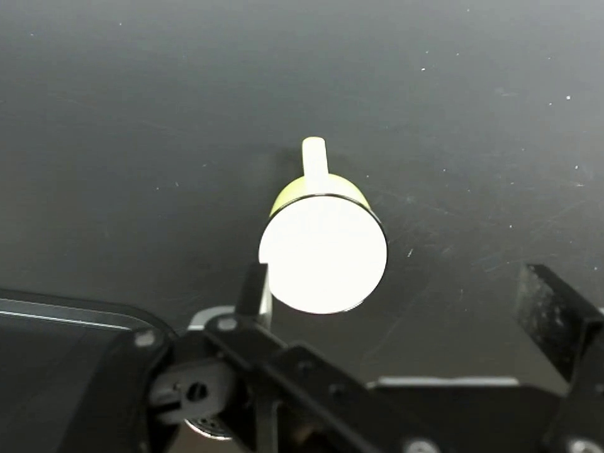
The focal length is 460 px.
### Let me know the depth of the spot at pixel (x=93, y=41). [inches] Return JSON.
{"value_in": 14.4}

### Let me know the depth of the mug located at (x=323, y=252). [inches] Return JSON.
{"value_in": 12.9}

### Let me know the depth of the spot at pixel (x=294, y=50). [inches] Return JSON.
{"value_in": 14.3}

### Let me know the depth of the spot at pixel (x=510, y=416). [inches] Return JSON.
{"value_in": 3.4}

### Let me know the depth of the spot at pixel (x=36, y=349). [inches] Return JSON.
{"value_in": 16.4}

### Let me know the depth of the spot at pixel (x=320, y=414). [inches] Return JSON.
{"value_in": 3.1}

